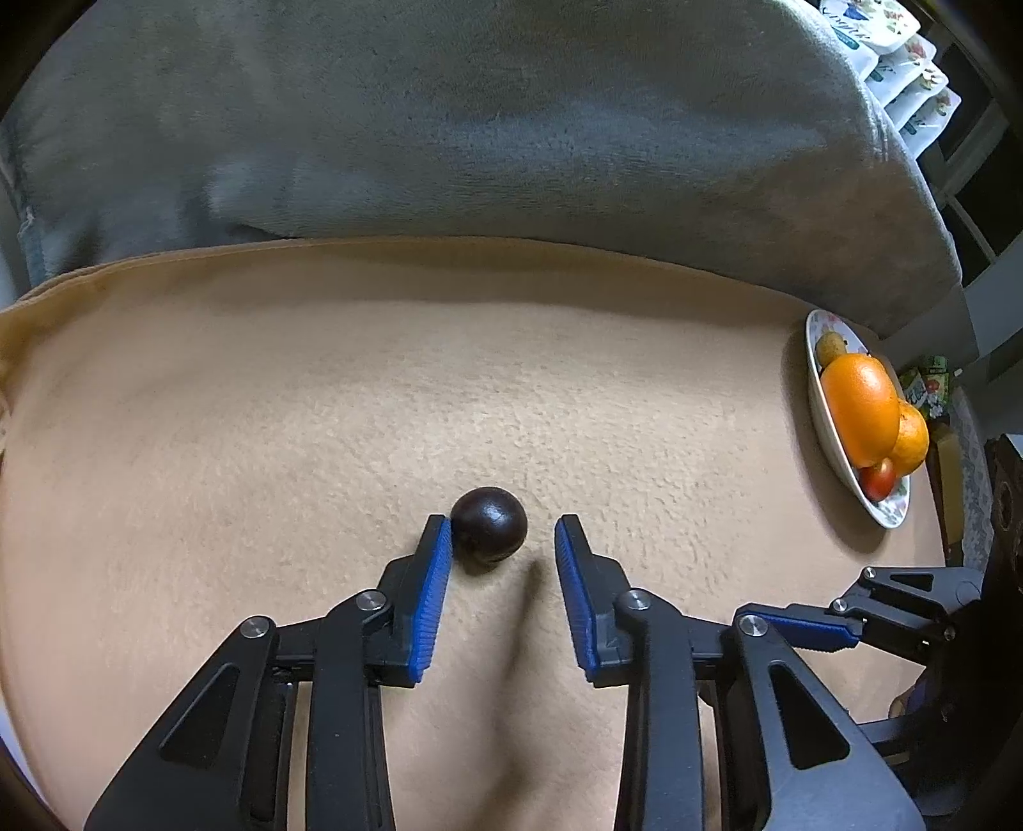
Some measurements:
Question: If you nudge a selection box from the small dark round fruit at <490, 526> to the yellowish fruit at <830, 347> on this image using arrow keys, do you press left or right?
Answer: Right.

Question: Does dragging the yellowish fruit at <830, 347> rightward take it away from the middle of the image?
Answer: Yes.

Question: With a depth crop keeping only points farther than some threshold, which of the small dark round fruit at <490, 526> or the yellowish fruit at <830, 347> could be kept while the other is removed?
Answer: The yellowish fruit.

Question: When painting this scene from back to front, would the yellowish fruit at <830, 347> be painted before the small dark round fruit at <490, 526>?
Answer: Yes.

